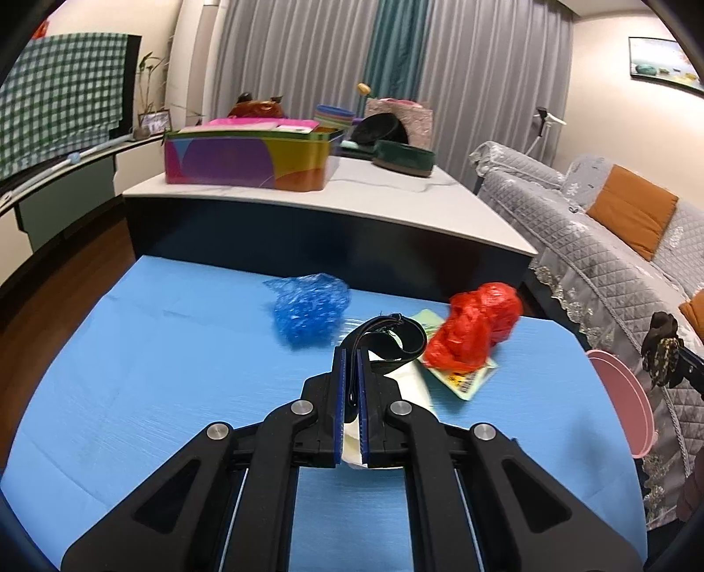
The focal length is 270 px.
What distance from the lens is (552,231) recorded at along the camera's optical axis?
0.81 metres

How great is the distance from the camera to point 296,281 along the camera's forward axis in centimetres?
27.1

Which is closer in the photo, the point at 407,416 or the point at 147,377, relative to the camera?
the point at 407,416

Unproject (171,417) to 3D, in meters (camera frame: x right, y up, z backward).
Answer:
(-0.142, -0.103, -0.160)

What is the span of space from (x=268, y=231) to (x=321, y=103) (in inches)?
74.44

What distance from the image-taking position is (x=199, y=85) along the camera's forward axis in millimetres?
1204

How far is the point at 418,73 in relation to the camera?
58.23 inches

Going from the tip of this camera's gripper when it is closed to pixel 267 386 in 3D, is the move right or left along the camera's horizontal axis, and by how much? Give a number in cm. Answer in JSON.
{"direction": "left", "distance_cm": 7.0}

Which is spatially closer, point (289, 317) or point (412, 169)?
point (289, 317)

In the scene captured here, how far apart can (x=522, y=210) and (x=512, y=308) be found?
1.07 m

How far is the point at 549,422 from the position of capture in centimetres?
20.1

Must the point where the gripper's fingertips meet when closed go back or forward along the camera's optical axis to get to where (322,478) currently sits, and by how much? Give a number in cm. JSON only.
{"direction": "forward", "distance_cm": 2.3}

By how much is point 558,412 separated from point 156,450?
382 millimetres

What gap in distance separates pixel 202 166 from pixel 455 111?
2.04 meters

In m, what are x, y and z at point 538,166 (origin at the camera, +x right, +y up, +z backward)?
(1.240, 0.802, -1.358)

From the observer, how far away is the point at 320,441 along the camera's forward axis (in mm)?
65

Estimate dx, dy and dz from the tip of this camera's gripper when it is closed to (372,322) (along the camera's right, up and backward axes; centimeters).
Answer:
(1.0, 1.7, -0.5)

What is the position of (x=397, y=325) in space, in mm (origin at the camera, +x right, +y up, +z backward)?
(24, -20, -140)

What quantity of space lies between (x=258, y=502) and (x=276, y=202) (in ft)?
0.93

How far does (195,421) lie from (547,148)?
2.62 meters

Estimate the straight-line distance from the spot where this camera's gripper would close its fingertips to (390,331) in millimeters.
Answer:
24

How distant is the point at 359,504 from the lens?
140 mm

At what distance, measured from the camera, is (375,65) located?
4.809ft

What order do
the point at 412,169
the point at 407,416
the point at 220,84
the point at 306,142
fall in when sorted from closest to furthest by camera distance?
the point at 407,416 → the point at 306,142 → the point at 412,169 → the point at 220,84

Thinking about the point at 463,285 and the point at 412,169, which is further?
the point at 412,169

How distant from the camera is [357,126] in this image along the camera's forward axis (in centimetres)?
65.1

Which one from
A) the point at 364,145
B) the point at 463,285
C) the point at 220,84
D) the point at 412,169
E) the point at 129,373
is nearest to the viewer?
the point at 129,373
